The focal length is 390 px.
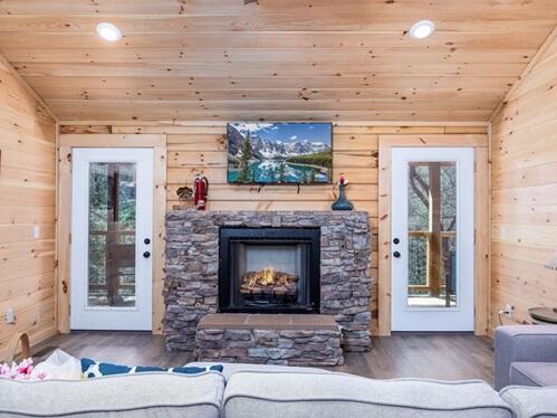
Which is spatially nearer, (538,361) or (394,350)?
(538,361)

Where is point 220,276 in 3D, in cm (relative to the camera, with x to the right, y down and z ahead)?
(-57, 66, 381)

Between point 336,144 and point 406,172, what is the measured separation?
0.81m

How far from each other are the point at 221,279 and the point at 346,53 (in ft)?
7.78

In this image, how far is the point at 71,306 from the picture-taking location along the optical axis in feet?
13.7

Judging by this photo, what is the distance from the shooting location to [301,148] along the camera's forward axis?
13.4ft

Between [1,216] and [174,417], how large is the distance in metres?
3.31

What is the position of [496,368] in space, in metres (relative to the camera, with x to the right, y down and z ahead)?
(1.36, 0.99, 2.43)

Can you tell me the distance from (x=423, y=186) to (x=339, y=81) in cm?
147

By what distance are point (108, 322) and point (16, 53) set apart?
2724 mm

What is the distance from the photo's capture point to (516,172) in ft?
12.0

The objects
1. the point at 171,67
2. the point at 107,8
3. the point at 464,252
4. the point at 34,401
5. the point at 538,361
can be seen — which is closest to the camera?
the point at 34,401

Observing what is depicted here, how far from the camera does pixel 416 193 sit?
13.7 feet

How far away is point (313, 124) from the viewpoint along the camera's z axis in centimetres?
409

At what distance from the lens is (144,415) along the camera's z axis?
895mm

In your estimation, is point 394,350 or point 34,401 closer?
point 34,401

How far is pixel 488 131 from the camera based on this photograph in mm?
4175

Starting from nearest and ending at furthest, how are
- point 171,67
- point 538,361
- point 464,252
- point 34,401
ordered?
point 34,401 → point 538,361 → point 171,67 → point 464,252

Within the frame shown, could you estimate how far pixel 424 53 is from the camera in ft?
11.0

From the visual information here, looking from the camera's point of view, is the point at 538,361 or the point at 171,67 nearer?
the point at 538,361

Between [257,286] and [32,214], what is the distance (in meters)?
2.31

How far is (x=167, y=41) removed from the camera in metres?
3.24

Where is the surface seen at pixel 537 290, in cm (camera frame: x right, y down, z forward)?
(221, 69, 333)
